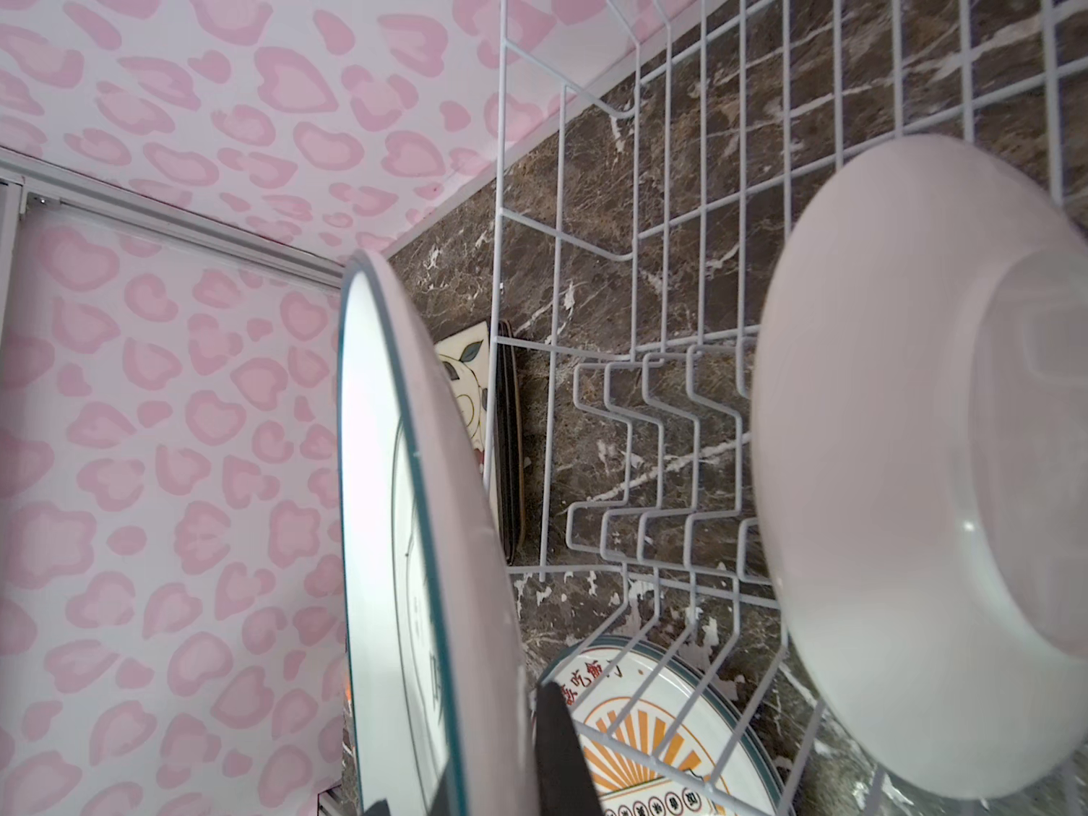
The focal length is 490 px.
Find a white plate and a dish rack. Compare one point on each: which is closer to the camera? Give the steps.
White plate: pixel (964, 449), depth ≈ 12.0 cm
Dish rack: pixel (661, 531), depth ≈ 34.4 cm
Compare the depths: 12.0 < 34.4
Closer: white plate
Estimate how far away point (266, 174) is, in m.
0.570
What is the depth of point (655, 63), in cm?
38.2
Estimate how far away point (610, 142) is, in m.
0.407
